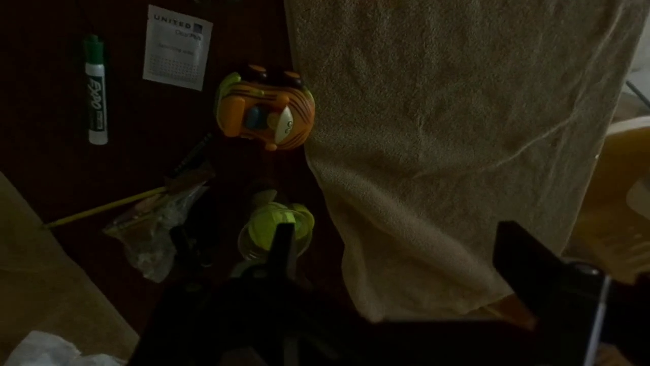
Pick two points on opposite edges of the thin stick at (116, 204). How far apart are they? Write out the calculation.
Real size ~ 15.8 cm
Edge pixels: (43, 227), (164, 189)
Size in pixels = sqrt((164 - 43)**2 + (227 - 189)**2) = 127 px
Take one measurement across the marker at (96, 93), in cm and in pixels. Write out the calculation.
Real size ~ 12.3 cm
Edge pixels: (93, 34), (99, 145)
Size in pixels = sqrt((99 - 93)**2 + (145 - 34)**2) = 111 px
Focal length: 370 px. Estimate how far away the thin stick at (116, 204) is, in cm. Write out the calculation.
Depth = focal length * real size / size in pixels = 370 * 15.8 / 127 = 46.0 cm
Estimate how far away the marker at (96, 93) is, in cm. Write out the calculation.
Depth = focal length * real size / size in pixels = 370 * 12.3 / 111 = 41.0 cm
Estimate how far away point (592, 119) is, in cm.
68.3
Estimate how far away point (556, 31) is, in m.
0.549
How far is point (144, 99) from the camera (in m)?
0.434
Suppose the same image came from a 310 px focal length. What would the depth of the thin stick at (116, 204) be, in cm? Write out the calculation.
Depth = focal length * real size / size in pixels = 310 * 15.8 / 127 = 38.6 cm
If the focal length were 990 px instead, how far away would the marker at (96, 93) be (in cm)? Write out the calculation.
Depth = focal length * real size / size in pixels = 990 * 12.3 / 111 = 109.7 cm
